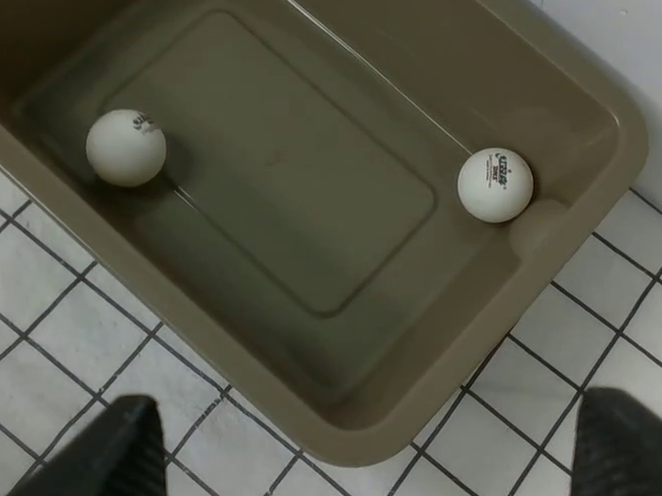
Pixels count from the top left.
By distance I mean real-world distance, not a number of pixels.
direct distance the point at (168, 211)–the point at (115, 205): 2.7cm
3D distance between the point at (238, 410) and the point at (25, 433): 10.1cm
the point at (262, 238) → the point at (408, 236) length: 8.0cm
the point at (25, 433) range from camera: 44.4cm
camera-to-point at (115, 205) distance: 48.5cm
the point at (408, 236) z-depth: 49.9cm
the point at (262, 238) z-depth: 48.9cm
